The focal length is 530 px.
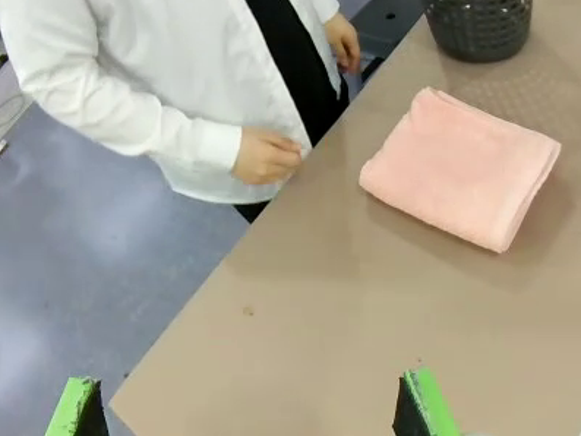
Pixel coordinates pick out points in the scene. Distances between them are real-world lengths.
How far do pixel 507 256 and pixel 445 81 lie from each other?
368 mm

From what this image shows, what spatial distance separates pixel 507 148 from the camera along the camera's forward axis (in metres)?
0.74

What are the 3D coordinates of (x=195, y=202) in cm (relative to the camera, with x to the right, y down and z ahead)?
(-39.1, -6.5, 216.4)

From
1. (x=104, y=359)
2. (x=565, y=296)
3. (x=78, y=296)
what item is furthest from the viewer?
(x=78, y=296)

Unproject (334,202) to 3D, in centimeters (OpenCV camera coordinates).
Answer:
(7.1, -2.5, 84.9)

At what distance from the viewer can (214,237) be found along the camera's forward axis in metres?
2.04

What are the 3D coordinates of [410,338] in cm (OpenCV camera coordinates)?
(16.3, 16.1, 69.0)

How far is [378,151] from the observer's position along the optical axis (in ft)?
2.89

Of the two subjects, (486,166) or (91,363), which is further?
(91,363)

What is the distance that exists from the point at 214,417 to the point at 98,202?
1.87 metres

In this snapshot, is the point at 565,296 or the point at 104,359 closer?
the point at 565,296

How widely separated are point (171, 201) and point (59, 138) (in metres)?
1.06

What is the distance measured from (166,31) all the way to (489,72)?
22.50 inches

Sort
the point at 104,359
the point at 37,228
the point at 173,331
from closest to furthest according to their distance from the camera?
1. the point at 173,331
2. the point at 104,359
3. the point at 37,228

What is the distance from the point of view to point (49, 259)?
226.4cm

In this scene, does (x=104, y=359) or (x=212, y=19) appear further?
(x=104, y=359)

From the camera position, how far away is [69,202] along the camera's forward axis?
2.44 metres

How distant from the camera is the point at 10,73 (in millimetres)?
3577

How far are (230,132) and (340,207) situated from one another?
20.9cm

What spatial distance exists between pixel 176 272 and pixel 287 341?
1.33 m

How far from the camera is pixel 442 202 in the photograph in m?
0.73

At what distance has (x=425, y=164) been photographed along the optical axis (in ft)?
2.54

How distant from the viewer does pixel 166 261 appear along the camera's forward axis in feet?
6.70
